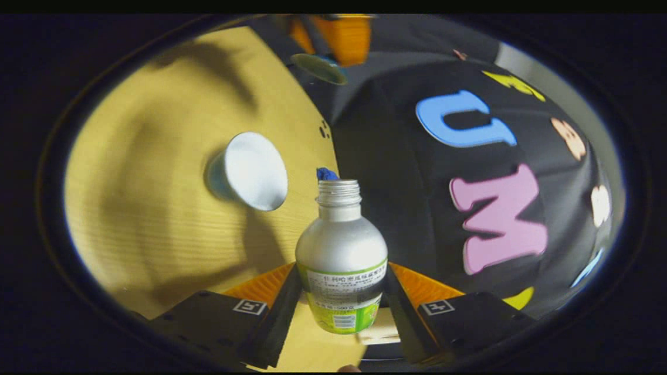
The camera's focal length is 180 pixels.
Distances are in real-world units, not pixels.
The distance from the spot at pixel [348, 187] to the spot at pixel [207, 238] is 0.13 metres.
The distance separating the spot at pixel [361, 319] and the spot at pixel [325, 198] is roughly 0.12 metres.
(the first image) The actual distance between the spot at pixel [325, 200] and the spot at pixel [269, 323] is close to 0.09 metres.
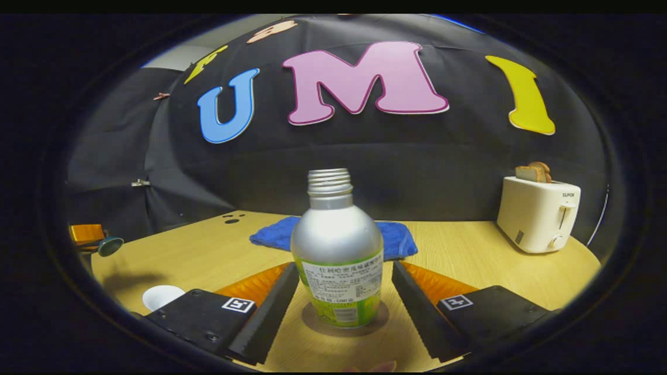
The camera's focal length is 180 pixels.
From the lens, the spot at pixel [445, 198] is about 0.40 metres away.
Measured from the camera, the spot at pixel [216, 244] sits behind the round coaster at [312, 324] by 0.23 metres.
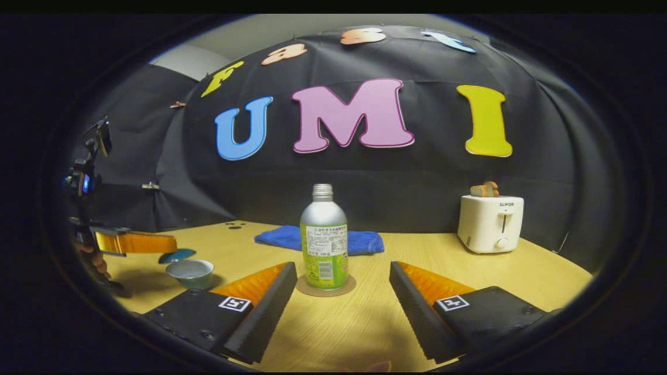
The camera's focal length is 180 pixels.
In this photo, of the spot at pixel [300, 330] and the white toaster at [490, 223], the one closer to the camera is the spot at pixel [300, 330].
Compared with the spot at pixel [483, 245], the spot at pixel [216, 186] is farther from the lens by 0.43 metres.
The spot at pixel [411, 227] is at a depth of 0.52 metres.
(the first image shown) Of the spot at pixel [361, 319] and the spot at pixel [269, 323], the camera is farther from the spot at pixel [361, 319].
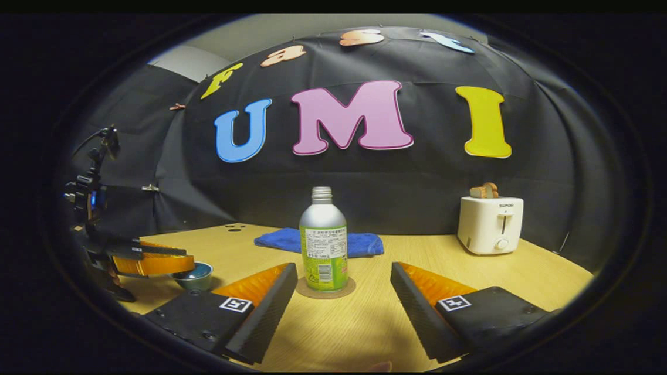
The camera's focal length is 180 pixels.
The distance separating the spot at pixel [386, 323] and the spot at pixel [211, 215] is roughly 0.81 metres.
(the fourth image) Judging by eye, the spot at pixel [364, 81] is 0.45 metres from the camera.
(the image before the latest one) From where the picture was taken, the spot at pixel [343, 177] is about 0.57 metres away.
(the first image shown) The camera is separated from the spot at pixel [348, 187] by 0.11 metres.
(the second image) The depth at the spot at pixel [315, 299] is 0.12 metres.
